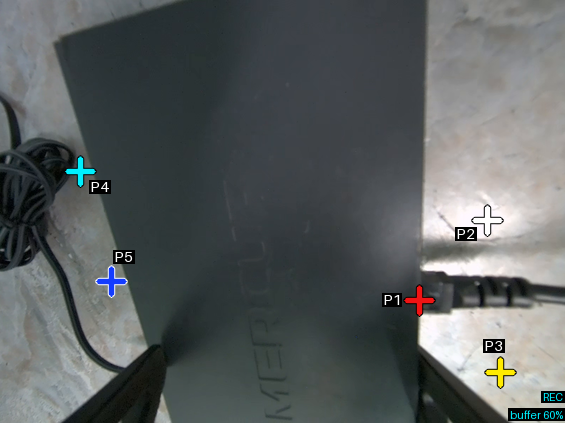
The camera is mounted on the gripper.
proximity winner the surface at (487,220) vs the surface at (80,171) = surface at (487,220)
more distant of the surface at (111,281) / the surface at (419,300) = surface at (111,281)
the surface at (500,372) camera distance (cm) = 9.9
